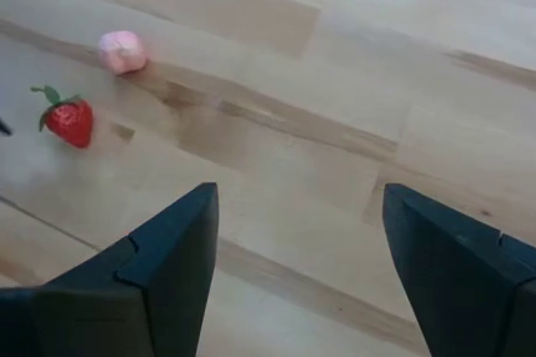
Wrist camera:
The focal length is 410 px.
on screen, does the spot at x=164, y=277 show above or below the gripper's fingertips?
In the picture, the spot at x=164, y=277 is below the gripper's fingertips.
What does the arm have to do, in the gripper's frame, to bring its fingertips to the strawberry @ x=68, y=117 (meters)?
Go 0.155 meters to the left, 0.035 meters down and 0.174 meters forward.
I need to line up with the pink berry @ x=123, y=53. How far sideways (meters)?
Best guess: 0.116 meters to the left.
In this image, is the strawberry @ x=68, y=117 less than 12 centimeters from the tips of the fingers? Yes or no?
No.
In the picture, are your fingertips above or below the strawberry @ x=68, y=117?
The fingertips appear below the strawberry @ x=68, y=117 in the picture.
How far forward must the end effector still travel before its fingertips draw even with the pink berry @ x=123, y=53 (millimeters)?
190 millimeters from the fingertips.
